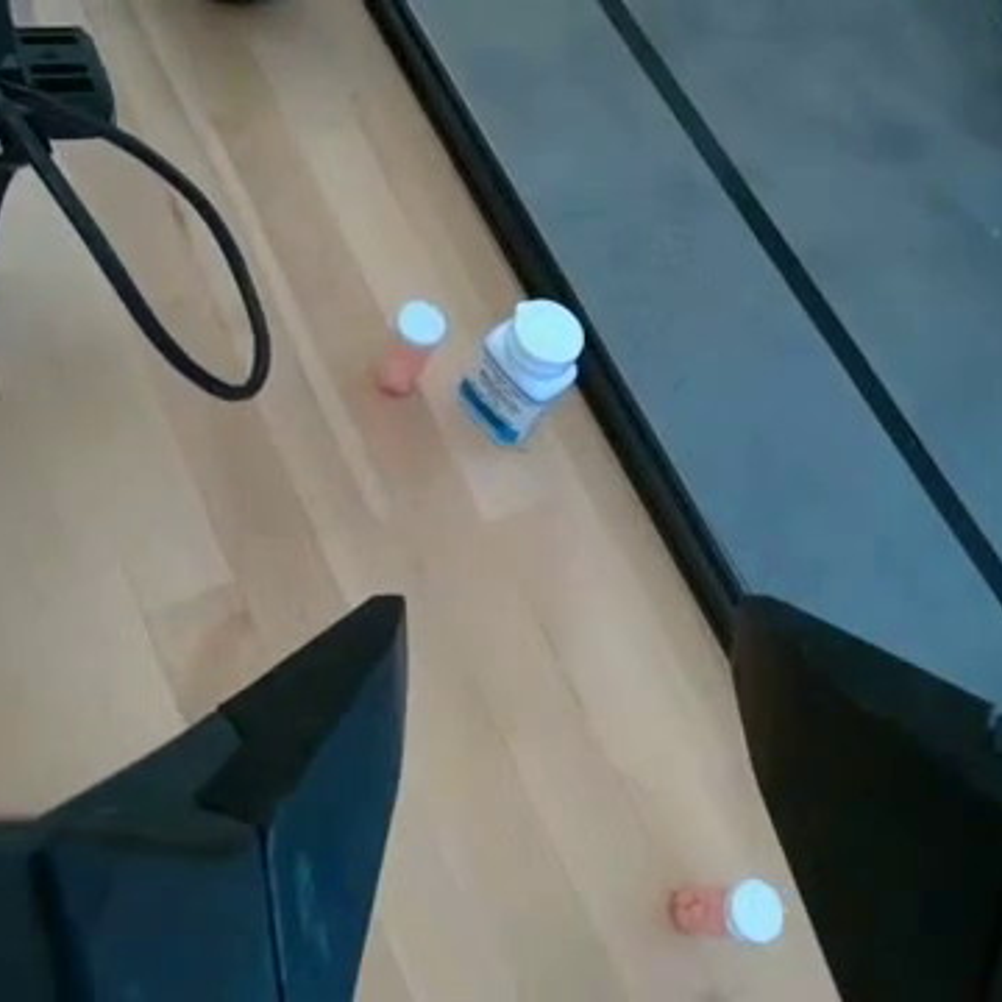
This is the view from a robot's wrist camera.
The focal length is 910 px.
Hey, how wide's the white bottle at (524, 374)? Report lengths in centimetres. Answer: 4.8 cm.
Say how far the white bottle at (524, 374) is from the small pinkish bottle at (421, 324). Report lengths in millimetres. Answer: 60 mm.
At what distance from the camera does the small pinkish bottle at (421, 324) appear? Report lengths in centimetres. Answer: 47.9 cm.
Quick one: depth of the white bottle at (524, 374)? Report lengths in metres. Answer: 0.479 m.
